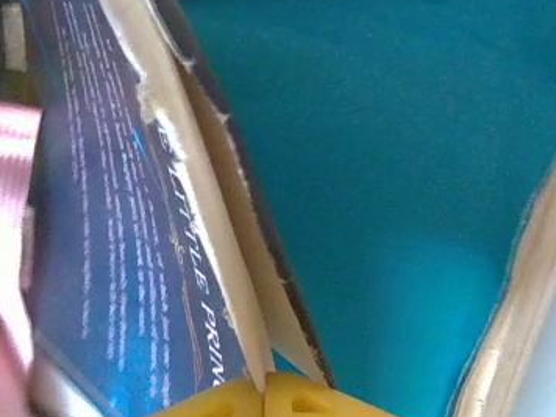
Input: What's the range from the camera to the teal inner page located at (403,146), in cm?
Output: Around 16.0cm.
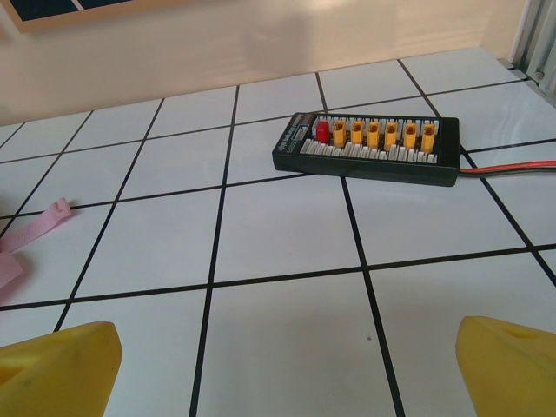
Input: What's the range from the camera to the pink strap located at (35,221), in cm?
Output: Around 30.2cm.
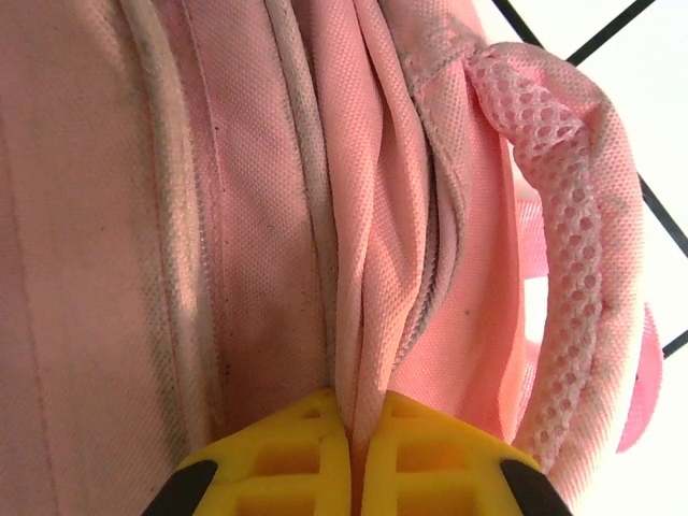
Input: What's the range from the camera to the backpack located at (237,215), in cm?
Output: Around 9.9cm.
